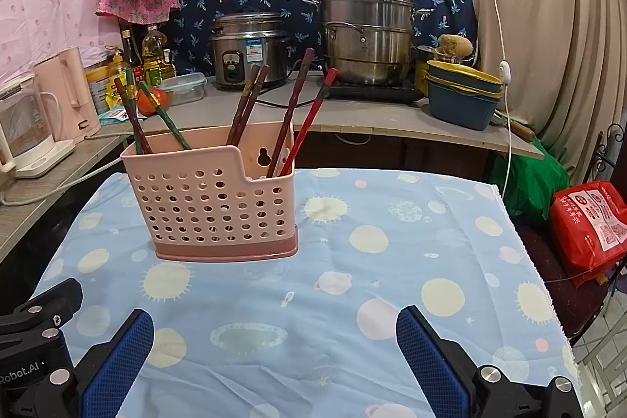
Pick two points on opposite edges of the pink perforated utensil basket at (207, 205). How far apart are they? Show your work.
Physical size ~ 15.9 cm
Edge pixels: (204, 128), (216, 261)
Size in the image = sqrt((216 - 204)**2 + (261 - 128)**2) = 134 px
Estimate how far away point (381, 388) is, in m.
0.222
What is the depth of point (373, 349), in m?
0.252
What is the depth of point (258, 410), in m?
0.217
